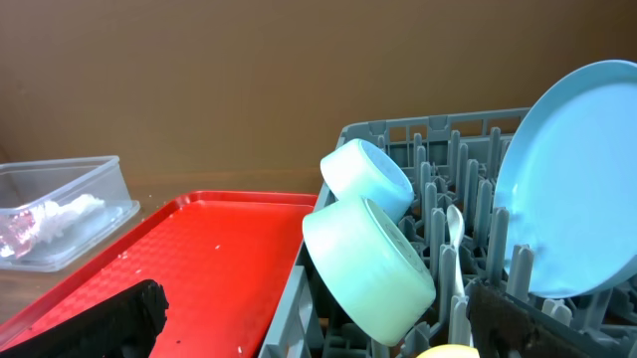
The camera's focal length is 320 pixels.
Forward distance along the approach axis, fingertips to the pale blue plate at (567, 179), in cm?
That'd be 19.0 centimetres.
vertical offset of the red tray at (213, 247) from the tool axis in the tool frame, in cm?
Go 20.5 centimetres down.
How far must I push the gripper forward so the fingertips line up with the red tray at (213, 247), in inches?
11.8 inches.
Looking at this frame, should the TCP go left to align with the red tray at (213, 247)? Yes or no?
Yes.
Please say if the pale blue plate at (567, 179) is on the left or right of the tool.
For the pale blue plate at (567, 179), it's right.
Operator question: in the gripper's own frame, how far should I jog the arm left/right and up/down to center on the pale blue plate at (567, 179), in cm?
Go 22.5 centimetres right and 4.9 centimetres down.
